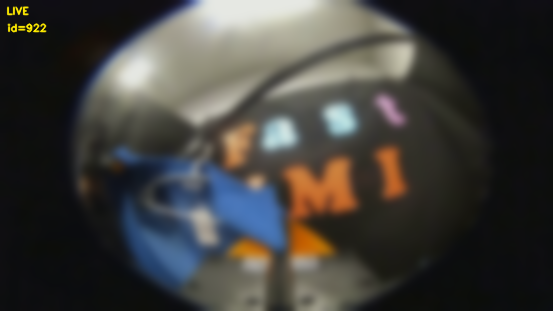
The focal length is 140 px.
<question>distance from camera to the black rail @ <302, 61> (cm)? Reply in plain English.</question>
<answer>Somewhere near 12 centimetres.</answer>
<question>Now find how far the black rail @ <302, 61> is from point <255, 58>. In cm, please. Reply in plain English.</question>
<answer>Close to 231 centimetres.</answer>
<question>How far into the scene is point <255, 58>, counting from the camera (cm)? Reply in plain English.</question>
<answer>Depth: 164 centimetres.</answer>
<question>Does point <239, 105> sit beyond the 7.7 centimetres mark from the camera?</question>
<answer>yes</answer>
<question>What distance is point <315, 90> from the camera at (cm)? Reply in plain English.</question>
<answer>About 110 centimetres from the camera.</answer>
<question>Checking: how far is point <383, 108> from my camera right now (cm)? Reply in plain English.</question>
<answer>The depth is 81 centimetres.</answer>
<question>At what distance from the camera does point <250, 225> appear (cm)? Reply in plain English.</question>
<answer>Point <250, 225> sits about 11 centimetres away.</answer>
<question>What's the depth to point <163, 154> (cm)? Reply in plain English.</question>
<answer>Estimated at 86 centimetres.</answer>
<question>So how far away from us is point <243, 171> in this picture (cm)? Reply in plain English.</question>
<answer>103 centimetres from the camera.</answer>
